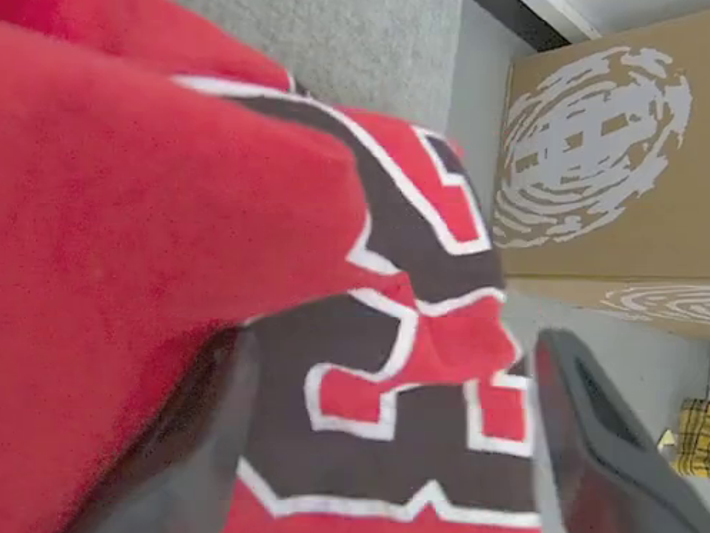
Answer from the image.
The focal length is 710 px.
Can you tell how far the spot at 367,3 is from the camera?
about 158 millimetres
Find the distance between the spot at 597,279 and the camera.
about 635 millimetres
Could you check if the spot at 315,36 is closer to the camera than 200 millimetres? Reply YES or NO.
YES
At what distance from the camera does the spot at 665,406 appear?
about 988 millimetres
Pick the nearer of the spot at 645,502 and the spot at 707,236.
the spot at 645,502
